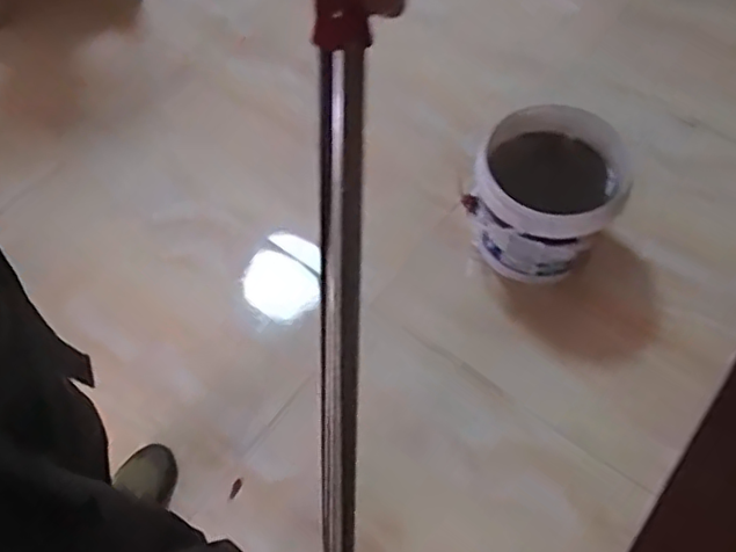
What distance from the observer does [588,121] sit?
1.273 m

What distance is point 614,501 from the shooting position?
3.841 ft

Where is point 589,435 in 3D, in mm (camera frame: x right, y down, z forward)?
(393, 283, 1236)

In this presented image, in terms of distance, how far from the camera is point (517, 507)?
3.811 ft

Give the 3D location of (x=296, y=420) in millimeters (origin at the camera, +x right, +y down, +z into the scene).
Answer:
(-131, 263, 1261)

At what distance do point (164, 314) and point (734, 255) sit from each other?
1.160 metres

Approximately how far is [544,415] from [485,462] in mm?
142

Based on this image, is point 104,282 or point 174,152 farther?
point 174,152

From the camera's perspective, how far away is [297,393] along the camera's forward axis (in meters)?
1.290

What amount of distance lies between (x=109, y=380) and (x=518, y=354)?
0.790 m

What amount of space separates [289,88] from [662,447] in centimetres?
110.2

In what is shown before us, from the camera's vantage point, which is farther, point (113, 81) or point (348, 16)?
point (113, 81)

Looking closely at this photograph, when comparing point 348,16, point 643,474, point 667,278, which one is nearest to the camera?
point 348,16

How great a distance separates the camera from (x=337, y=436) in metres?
0.405

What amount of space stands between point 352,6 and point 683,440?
1.154 metres

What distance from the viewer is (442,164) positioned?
145.9 centimetres

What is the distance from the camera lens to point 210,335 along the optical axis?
4.577 ft

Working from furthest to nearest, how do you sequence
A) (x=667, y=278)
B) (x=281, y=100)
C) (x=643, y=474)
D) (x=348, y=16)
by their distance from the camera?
(x=281, y=100) → (x=667, y=278) → (x=643, y=474) → (x=348, y=16)

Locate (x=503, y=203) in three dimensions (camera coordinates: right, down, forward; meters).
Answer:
(0.233, -0.124, 1.192)

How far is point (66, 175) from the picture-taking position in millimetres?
1628

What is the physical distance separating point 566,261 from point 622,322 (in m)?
0.191

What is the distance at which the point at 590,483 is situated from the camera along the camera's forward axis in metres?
1.189

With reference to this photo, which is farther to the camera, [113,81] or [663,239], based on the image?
[113,81]
